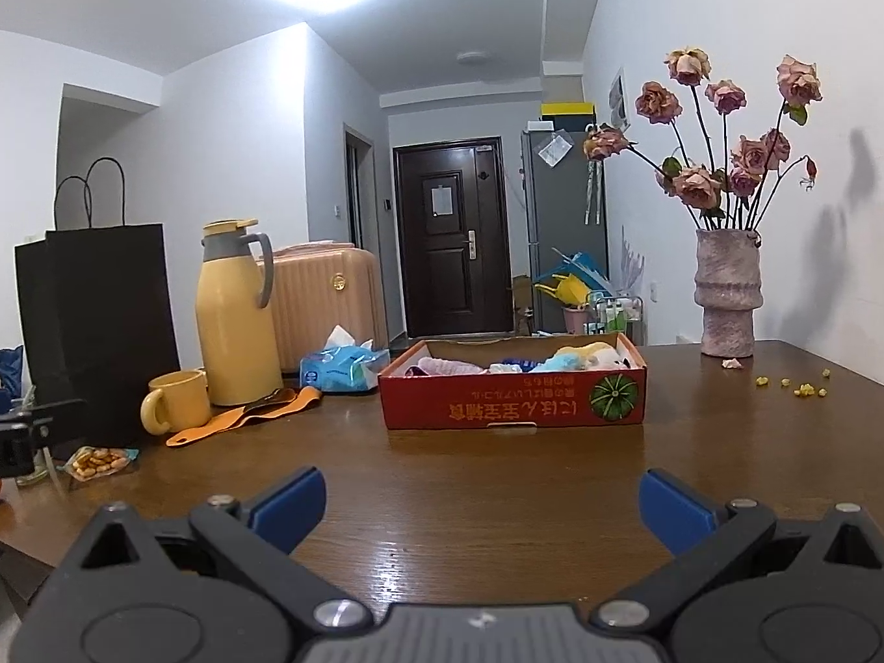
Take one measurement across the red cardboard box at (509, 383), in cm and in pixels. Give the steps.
Physical size ≈ 32.0 cm
Edge pixels: (379, 388), (645, 378)
Size in the image = √((645 - 379)² + (388 - 378)²) = 266 px
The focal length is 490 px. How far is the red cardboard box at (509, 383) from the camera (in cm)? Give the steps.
Distance from the camera = focal length × physical size / size in the image = 490 × 32.0 / 266 = 58.9 cm
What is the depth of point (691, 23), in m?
1.147
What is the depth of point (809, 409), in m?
0.537
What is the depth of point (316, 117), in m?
2.970
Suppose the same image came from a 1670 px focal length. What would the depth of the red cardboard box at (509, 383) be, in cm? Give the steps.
Distance from the camera = focal length × physical size / size in the image = 1670 × 32.0 / 266 = 200.9 cm
